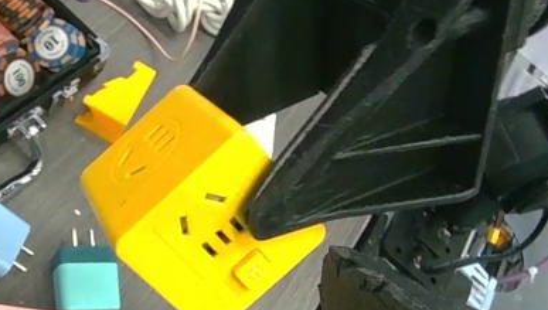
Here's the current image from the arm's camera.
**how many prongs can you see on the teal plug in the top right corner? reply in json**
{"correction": "the teal plug is at the bottom left, not the top right", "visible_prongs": 2}

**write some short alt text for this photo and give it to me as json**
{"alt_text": "black gripper jaws at a yellow cube-shaped power adapter on a grey surface, with plugs and poker chips nearby"}

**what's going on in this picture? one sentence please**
a black gripper is reaching over a yellow cube-shaped outlet adapter on a grey surface, with blue and teal plugs, a yellow piece, some cables and a case of poker chips around it.

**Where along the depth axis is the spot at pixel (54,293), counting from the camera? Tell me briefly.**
Close to 15.7 in.

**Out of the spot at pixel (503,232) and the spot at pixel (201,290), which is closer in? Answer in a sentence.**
The nearer one is the spot at pixel (201,290).

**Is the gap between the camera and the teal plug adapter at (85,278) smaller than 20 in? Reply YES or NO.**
YES

